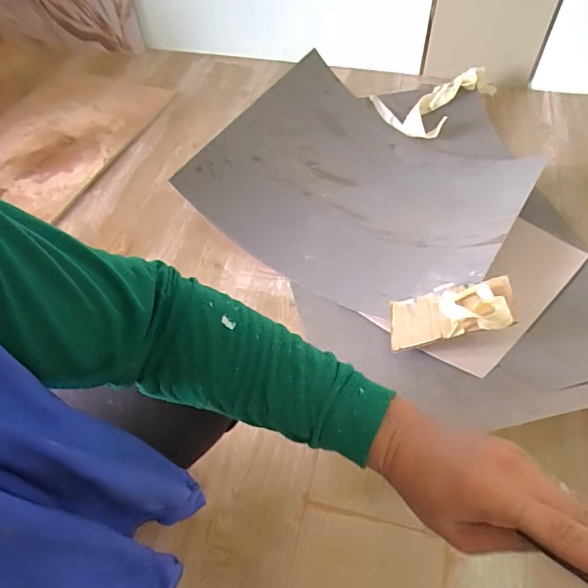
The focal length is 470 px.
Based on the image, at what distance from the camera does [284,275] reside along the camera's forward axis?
958mm

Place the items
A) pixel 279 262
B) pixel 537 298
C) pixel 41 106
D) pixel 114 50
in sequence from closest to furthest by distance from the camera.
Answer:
pixel 537 298 < pixel 279 262 < pixel 41 106 < pixel 114 50

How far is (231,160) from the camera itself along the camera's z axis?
1.025 m

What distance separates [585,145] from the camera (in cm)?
112.7

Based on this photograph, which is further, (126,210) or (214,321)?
(126,210)

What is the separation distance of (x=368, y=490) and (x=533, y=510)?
18.81 inches

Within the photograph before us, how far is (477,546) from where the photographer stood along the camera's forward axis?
0.304 meters

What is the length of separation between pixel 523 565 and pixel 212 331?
1.851ft

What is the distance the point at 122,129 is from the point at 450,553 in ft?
4.125

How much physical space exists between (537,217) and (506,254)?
181mm

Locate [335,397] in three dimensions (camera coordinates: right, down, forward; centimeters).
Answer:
(3.1, 7.8, 35.4)

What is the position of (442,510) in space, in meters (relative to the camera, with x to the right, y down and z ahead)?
(0.094, 0.137, 0.299)

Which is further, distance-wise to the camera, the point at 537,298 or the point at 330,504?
the point at 537,298

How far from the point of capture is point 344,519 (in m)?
0.680

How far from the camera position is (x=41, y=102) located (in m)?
1.367

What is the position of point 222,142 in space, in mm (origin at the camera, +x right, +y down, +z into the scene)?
(-152, -324, 1007)

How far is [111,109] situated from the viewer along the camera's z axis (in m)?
1.361

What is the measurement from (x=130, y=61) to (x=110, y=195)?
70.1 cm

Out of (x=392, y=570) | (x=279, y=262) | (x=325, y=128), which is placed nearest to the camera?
(x=392, y=570)

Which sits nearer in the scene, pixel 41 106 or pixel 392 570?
pixel 392 570

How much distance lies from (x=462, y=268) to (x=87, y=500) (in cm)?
71.8

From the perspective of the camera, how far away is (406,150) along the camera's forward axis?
1154 mm

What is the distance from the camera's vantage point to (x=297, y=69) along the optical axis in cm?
111.6
